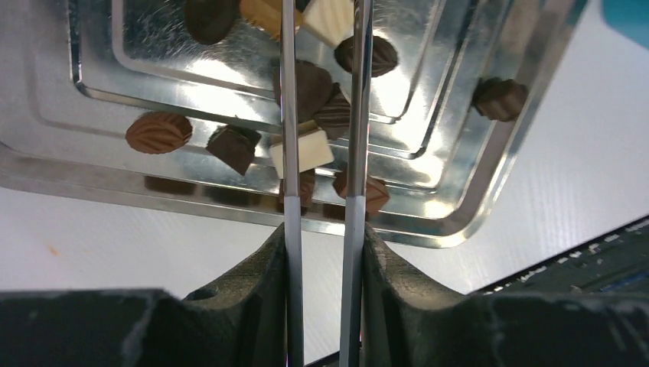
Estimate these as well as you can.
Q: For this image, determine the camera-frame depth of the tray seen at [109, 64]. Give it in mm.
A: Somewhere near 186 mm.
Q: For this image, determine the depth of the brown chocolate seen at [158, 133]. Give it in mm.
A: Somewhere near 189 mm.
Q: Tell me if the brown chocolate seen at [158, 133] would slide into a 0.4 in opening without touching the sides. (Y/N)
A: N.
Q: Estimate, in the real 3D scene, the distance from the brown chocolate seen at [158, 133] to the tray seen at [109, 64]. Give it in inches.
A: Around 1.9 in.
